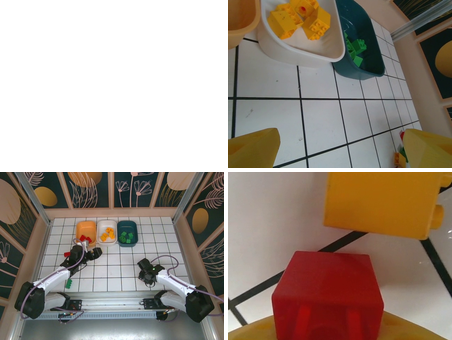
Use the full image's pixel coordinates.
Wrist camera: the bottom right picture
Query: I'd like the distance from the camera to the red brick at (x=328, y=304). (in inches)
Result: 2.6 in
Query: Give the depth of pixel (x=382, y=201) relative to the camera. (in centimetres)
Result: 8.4 cm
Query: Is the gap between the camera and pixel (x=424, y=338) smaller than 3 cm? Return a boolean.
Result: False
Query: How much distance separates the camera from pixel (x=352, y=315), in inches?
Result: 2.6 in
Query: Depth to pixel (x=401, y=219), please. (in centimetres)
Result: 8.6 cm
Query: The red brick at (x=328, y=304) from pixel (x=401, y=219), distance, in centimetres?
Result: 4.1 cm
